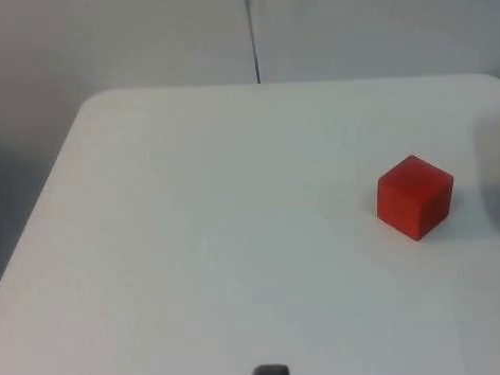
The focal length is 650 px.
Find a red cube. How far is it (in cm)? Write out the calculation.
Location: (414, 192)
Opposite edges: (396, 228), (430, 166)
Size in the image = √((430 − 396)² + (228 − 166)²) = 71 px
Real size ≈ 6.4 cm
Depth = focal length × real size ÷ size in the image = 650 × 6.4 ÷ 71 = 58.6 cm
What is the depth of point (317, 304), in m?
0.546
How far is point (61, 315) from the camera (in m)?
0.554
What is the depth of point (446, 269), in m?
0.566
